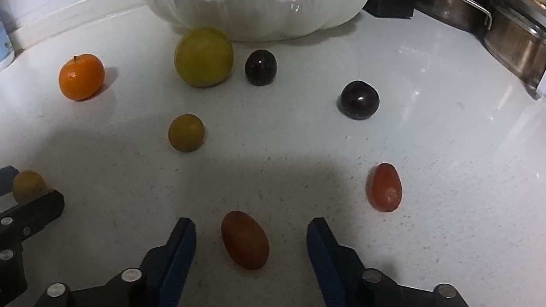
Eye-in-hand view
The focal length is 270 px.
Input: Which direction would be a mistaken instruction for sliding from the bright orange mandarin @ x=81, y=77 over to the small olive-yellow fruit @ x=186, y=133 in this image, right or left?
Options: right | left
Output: left
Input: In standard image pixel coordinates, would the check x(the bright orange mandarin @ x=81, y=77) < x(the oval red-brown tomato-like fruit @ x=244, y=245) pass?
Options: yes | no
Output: yes
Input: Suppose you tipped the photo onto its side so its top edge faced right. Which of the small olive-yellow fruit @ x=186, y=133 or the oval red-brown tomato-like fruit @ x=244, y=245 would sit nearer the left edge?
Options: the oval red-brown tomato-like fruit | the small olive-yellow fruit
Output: the oval red-brown tomato-like fruit
